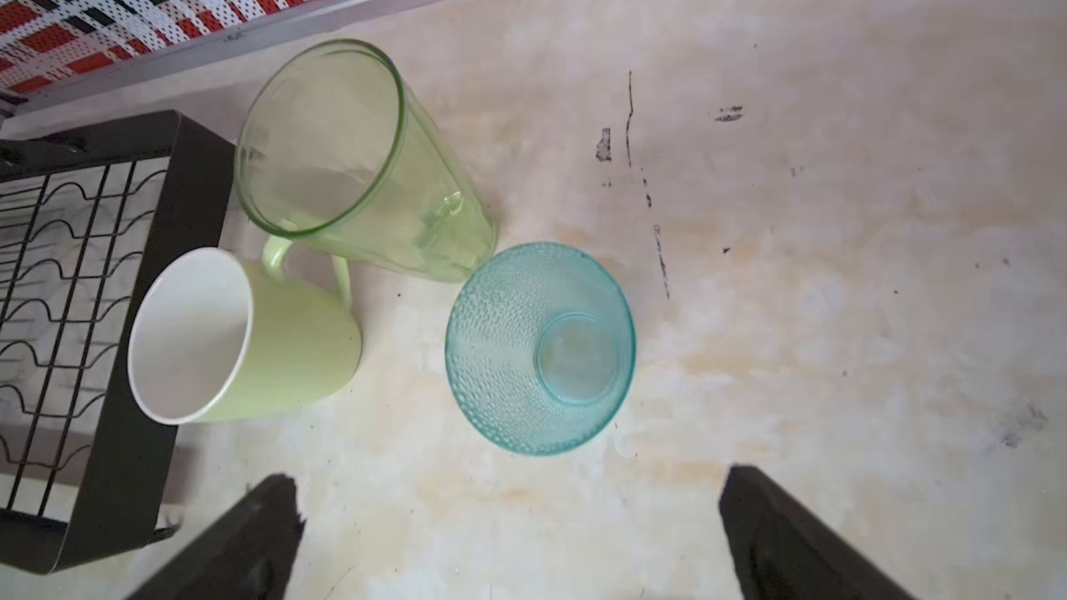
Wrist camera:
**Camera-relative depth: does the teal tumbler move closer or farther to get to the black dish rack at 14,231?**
farther

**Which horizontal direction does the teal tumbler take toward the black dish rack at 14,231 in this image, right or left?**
left

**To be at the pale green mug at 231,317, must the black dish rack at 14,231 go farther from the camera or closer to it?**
closer

